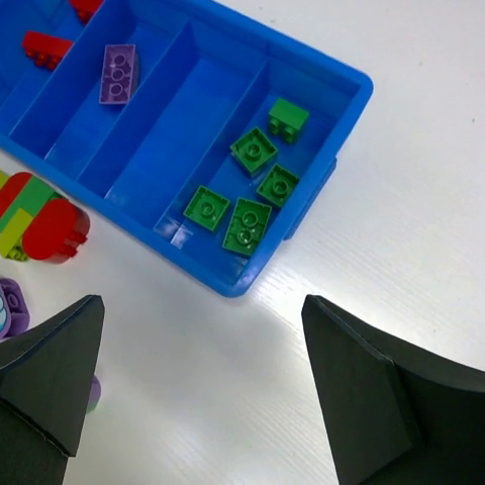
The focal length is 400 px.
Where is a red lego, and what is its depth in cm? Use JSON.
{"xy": [47, 50], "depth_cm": 39.5}
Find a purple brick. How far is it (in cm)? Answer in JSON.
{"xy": [119, 76], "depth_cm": 39.3}
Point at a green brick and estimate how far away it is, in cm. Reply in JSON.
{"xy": [207, 207], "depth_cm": 36.6}
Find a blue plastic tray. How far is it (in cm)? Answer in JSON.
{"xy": [135, 161], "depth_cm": 39.6}
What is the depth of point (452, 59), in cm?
37.4
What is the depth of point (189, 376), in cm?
35.9
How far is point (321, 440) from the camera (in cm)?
33.5
